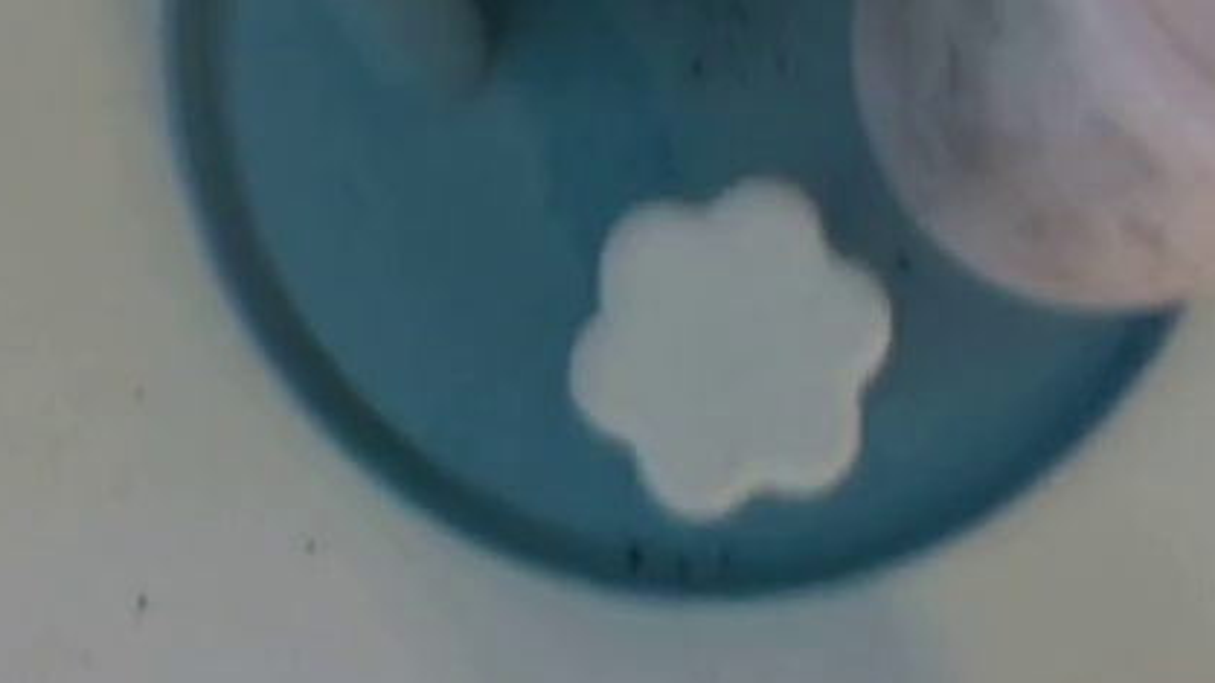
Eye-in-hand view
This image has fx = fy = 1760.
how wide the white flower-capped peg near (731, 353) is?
Approximately 3.0 cm.
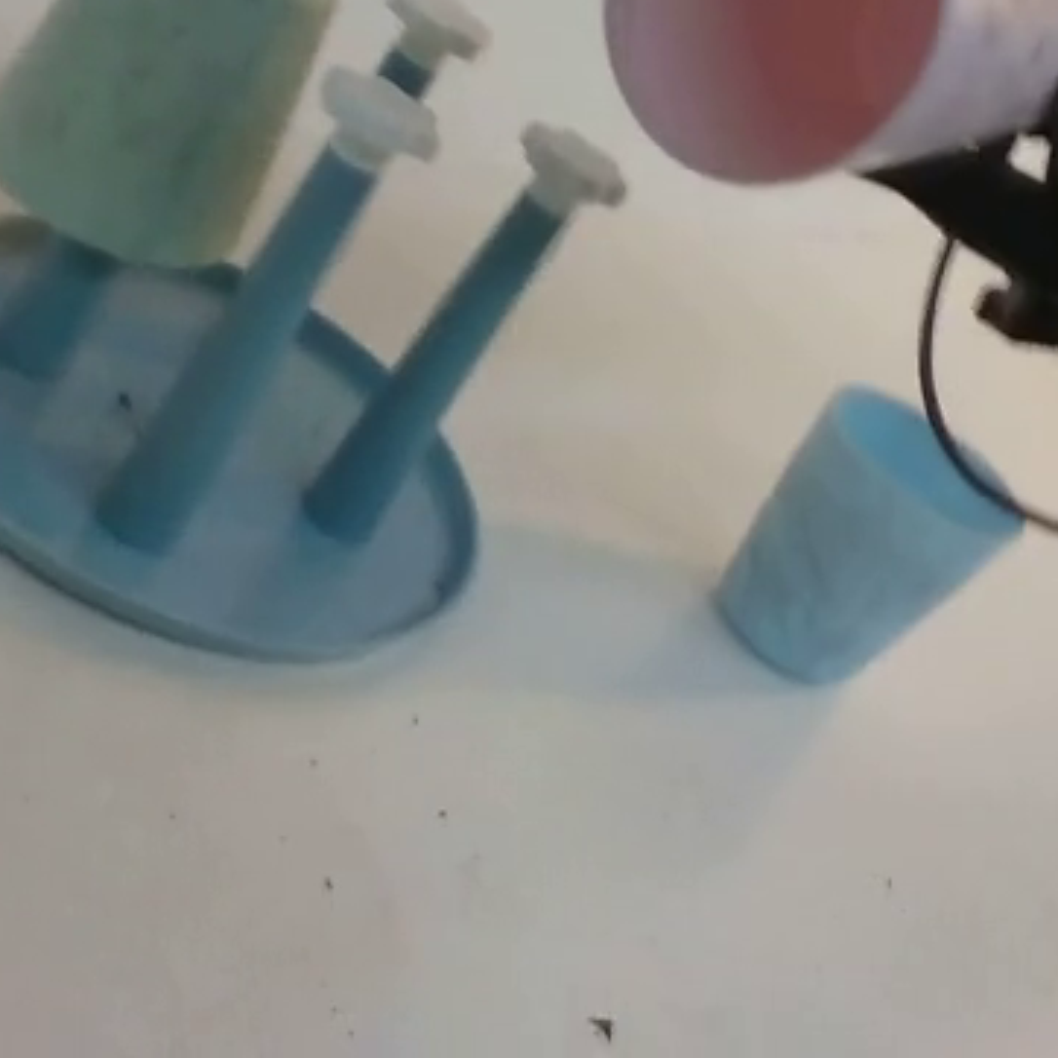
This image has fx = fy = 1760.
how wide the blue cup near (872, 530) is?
Approximately 6.9 cm.
